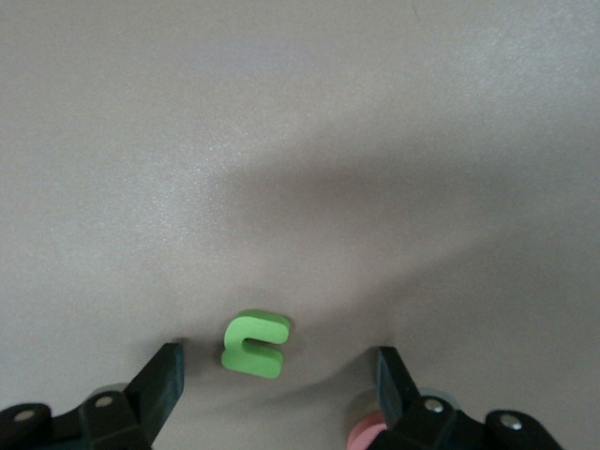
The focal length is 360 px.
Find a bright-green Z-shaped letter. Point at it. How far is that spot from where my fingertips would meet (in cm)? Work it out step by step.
Where the fingertips would meet: at (280, 366), depth ≈ 16.4 cm
Bright-green Z-shaped letter: at (245, 356), depth ≈ 14.2 cm
Ahead = object depth − fingertip depth = 14.2 − 16.4 = -2.2 cm
Right of the fingertips ≈ -1.2 cm
Down from the fingertips ≈ -1.2 cm
Distance = √(ahead² + right² + down²) = √((-2.2)² + (-1.2)² + (-1.2)²) = 2.8 cm
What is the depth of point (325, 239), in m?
0.144
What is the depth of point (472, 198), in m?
0.140
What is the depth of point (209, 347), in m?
0.150
